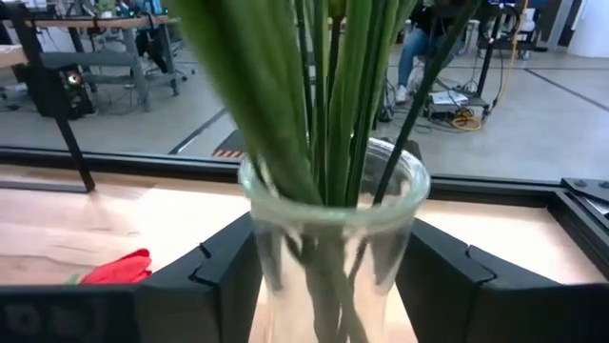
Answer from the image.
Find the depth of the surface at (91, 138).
approximately 247.4 centimetres

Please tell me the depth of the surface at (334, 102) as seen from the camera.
approximately 6.8 centimetres

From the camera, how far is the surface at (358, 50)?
approximately 6.3 centimetres

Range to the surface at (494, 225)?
approximately 27.5 centimetres

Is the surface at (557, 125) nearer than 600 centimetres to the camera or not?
yes

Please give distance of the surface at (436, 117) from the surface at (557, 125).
approximately 96.7 centimetres

